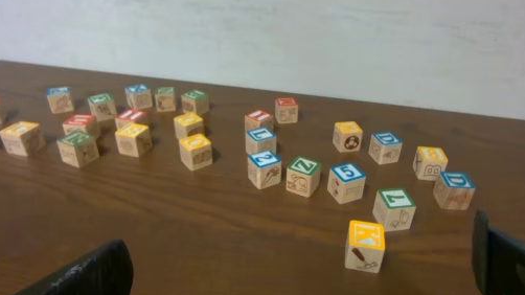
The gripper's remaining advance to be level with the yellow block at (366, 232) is 16.4 centimeters.
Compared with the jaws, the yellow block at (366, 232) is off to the right.
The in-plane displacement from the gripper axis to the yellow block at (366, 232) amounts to 6.1 centimeters right and 12.4 centimeters down.
